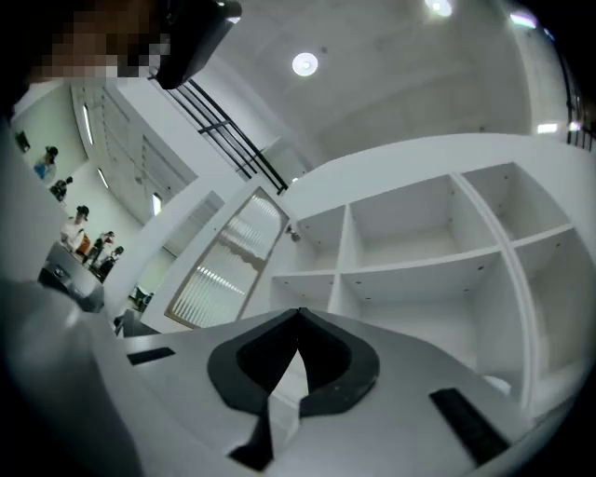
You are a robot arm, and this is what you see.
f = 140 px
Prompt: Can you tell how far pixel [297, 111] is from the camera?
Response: 2.7 metres.

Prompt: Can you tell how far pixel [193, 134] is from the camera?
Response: 1.2 metres.

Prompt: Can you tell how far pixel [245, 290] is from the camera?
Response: 0.4 metres.

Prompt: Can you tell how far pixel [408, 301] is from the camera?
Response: 0.4 metres.

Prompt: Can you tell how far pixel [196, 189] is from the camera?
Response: 1.3 metres.

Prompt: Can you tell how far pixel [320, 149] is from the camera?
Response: 3.5 metres.

